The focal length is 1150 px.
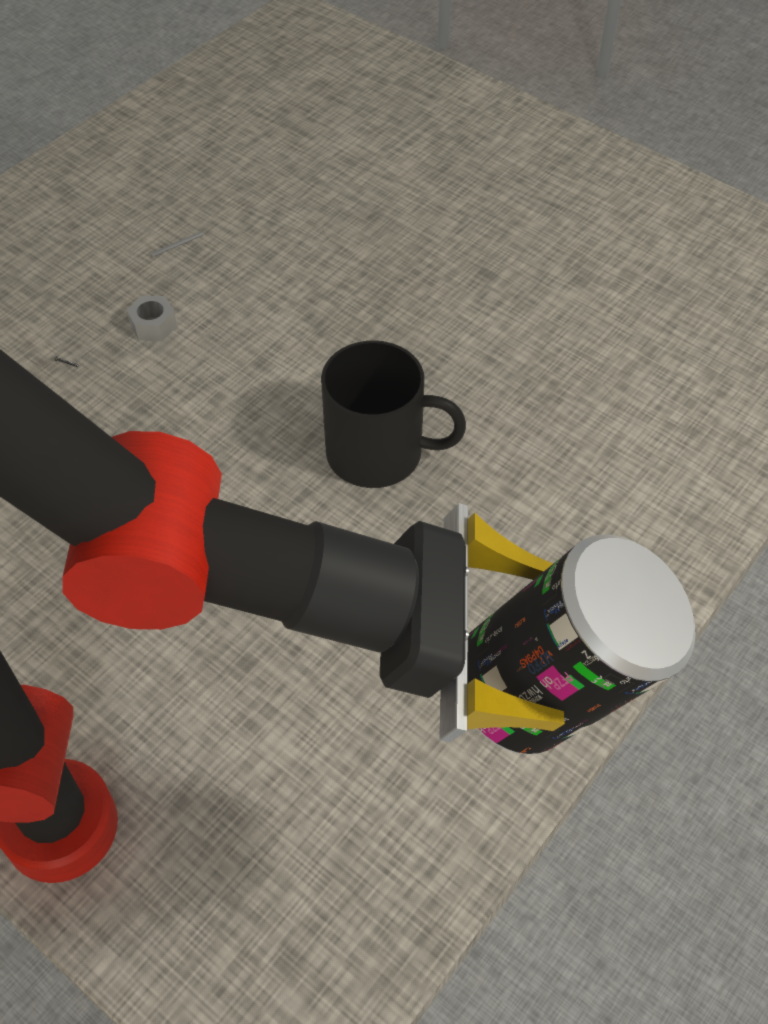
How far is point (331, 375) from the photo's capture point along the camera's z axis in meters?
0.94

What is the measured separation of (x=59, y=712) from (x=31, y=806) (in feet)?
0.18

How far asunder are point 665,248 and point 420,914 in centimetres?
70.1

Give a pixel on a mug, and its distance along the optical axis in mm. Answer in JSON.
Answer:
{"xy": [385, 436], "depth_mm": 915}

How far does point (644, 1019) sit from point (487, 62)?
2082 mm

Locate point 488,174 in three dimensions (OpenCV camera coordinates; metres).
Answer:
(0.110, -0.356, 1.210)

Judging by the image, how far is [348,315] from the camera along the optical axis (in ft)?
3.57

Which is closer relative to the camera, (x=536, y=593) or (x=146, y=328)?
(x=536, y=593)

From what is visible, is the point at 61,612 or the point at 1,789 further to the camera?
the point at 61,612

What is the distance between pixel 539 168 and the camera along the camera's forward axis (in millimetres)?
1215

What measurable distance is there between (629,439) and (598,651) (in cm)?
52.4

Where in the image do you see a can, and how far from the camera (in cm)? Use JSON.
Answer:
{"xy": [584, 638], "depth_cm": 50.6}

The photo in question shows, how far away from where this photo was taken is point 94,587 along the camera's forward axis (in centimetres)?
47.2

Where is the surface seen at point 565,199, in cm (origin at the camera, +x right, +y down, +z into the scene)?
(18.8, -32.3, 118.6)

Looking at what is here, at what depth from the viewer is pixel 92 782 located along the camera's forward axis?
0.78 m

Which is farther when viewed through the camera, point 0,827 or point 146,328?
point 146,328

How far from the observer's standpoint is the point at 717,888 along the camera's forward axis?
5.090ft

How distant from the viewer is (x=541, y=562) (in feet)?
1.91

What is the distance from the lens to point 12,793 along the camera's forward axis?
2.164 ft
